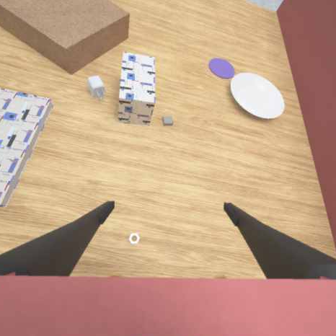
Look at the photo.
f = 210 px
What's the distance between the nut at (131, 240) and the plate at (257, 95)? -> 548 mm
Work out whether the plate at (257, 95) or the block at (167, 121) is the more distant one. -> the plate
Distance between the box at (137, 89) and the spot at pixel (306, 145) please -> 500 mm
